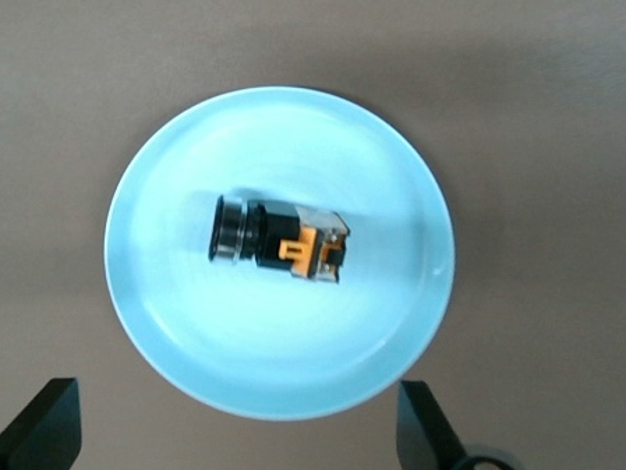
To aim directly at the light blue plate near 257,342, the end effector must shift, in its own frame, down.
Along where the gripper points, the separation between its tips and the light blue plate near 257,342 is 15 centimetres.
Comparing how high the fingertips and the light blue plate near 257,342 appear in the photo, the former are lower.
